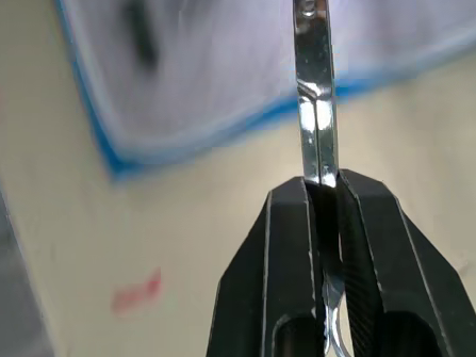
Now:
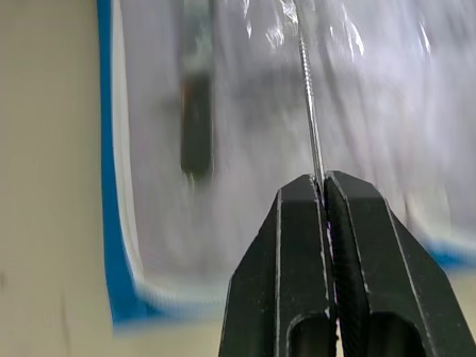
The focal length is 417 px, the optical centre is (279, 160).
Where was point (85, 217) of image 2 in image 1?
[76, 100]
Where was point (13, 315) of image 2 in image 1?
[43, 182]
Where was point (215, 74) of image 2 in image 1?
out of view
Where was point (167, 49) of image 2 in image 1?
out of view
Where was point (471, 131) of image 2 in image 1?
out of view
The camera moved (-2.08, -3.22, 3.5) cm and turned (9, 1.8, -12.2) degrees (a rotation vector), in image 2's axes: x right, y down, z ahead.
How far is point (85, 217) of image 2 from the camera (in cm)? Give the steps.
In image 1: (76, 100)
Lens distortion: small
Without the rotation = (76, 100) rotated by (-9, -1.8, 12.2) degrees = (74, 122)
Disparity in y = 122 − 217 = -95 px
Pixels from centre = 122 − 160 = -38 px
Depth = (focal length × move down − pixels from centre × move ahead) ÷ disparity = (417 × (-3.22) − (-38) × 3.5) ÷ (-95) = (-1342.74 − (-133)) ÷ (-95) = -1209.74 ÷ (-95) = 12.7 cm
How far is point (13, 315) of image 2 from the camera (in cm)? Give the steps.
In image 1: (43, 182)
Lens distortion: small
Without the rotation = (43, 182) rotated by (-9, -1.8, 12.2) degrees = (16, 195)
Disparity in y = 195 − 315 = -120 px
Pixels from centre = 195 − 160 = 35 px
Depth = (focal length × move down − pixels from centre × move ahead) ÷ disparity = (417 × (-3.22) − 35 × 3.5) ÷ (-120) = (-1342.74 − 122.5) ÷ (-120) = -1465.24 ÷ (-120) = 12.2 cm
